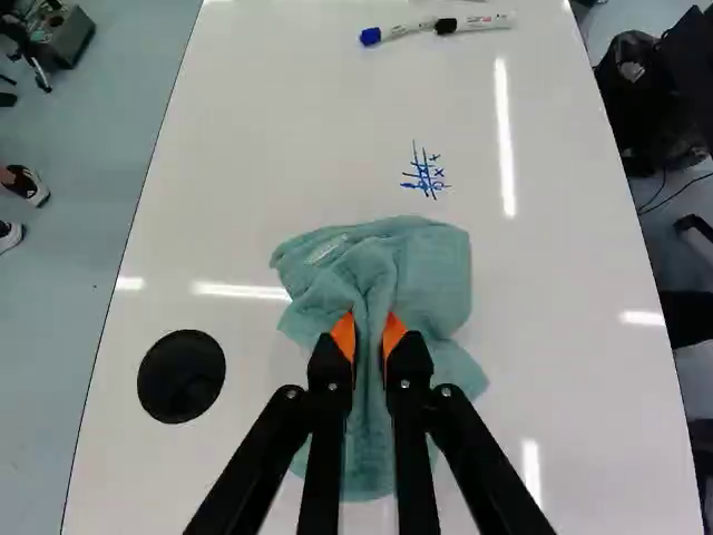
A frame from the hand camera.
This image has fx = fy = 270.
Prompt: Is the round black disc at (181, 375) out past 500 millimeters from the camera? Return a boolean.
Response: False

Prompt: Kindly provide the distance between the spot at pixel (656, 95) and the round black disc at (181, 375). I need it in mm. A rough figure will do.
Response: 1562

Prompt: Which one's further back, the spot at pixel (138, 90) or the spot at pixel (143, 322)?
Response: spot at pixel (138, 90)

Prompt: Say the depth of the spot at pixel (477, 196). I need it in mm. A rough figure will do.
Response: 320

Prompt: Please tell me whether the spot at pixel (566, 66) or the spot at pixel (656, 95) is farther from the camera.
Response: spot at pixel (656, 95)

Prompt: is the spot at pixel (282, 142) behind the spot at pixel (545, 275) depth-wise
Return a boolean.
Response: True

